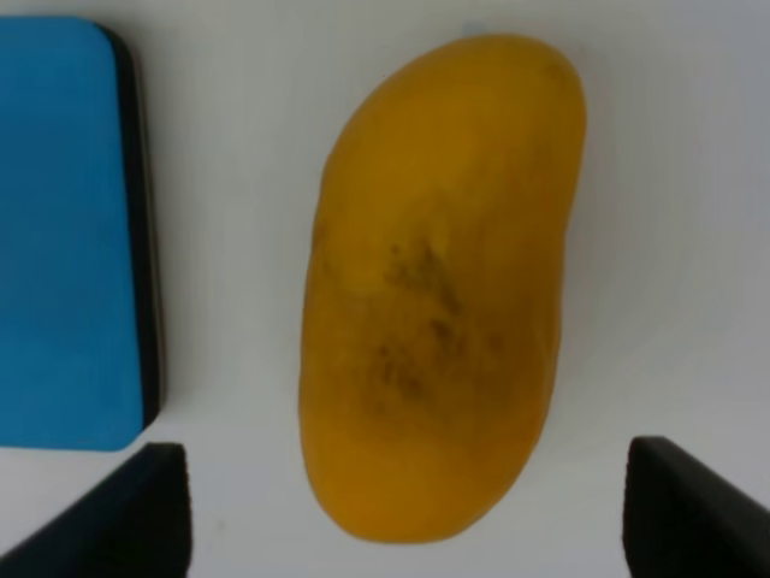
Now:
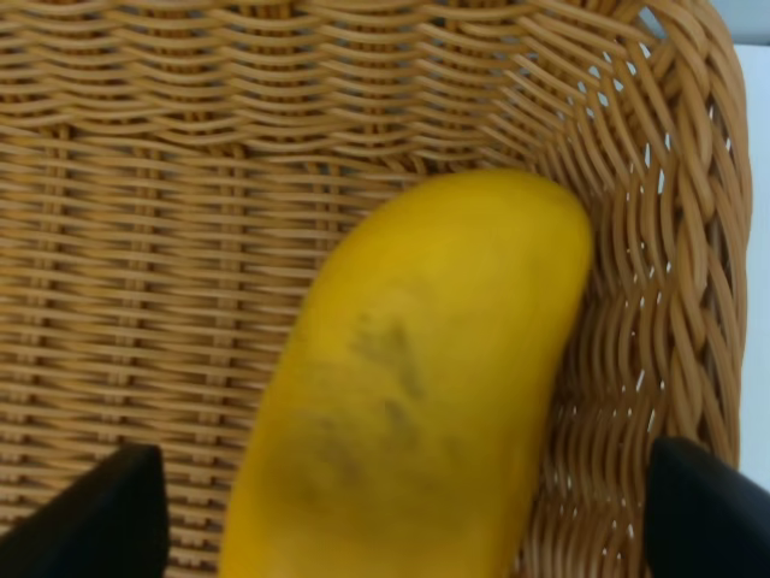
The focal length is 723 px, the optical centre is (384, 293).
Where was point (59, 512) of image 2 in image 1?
on the gripper
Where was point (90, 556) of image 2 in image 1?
on the gripper
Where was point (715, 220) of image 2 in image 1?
out of view
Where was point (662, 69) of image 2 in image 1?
out of view
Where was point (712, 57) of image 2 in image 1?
out of view
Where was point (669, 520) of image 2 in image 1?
on the gripper
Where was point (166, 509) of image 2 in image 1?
on the gripper
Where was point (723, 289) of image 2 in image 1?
out of view
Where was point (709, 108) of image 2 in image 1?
out of view
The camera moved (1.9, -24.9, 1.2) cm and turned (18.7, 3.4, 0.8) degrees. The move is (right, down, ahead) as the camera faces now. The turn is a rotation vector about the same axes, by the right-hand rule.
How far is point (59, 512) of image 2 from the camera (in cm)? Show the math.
Match in image 1: it moves with the camera, so can't triangulate
Depth by eye ≈ 9.4 cm
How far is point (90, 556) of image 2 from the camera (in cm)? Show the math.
Match in image 1: it moves with the camera, so can't triangulate
Depth by eye ≈ 9.3 cm
